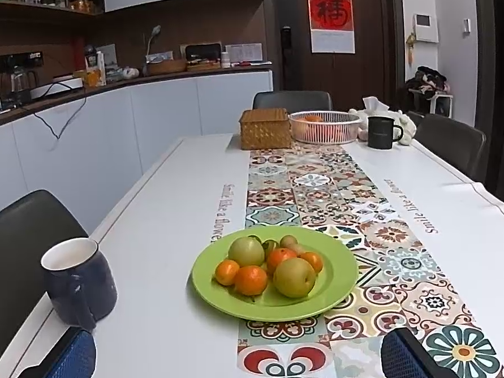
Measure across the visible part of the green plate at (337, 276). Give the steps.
Physical size ~ 21.3 cm
Edges: (191, 274), (357, 274)
Apparent size = 357 - 191 = 166 px
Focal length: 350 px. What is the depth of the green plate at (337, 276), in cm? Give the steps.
Depth = focal length * physical size / apparent size = 350 * 21.3 / 166 = 44.9 cm
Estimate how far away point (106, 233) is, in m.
0.625
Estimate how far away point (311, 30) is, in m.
2.164
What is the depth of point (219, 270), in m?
0.433
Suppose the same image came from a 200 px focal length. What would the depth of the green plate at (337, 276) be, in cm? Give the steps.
Depth = focal length * physical size / apparent size = 200 * 21.3 / 166 = 25.7 cm
